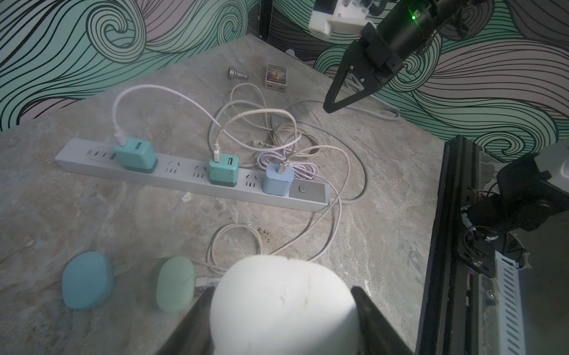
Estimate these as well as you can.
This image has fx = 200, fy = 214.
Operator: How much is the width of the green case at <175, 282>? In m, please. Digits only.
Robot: 0.045
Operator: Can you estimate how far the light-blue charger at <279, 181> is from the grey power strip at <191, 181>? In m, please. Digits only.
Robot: 0.139
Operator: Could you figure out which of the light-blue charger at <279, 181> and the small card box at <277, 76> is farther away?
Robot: small card box
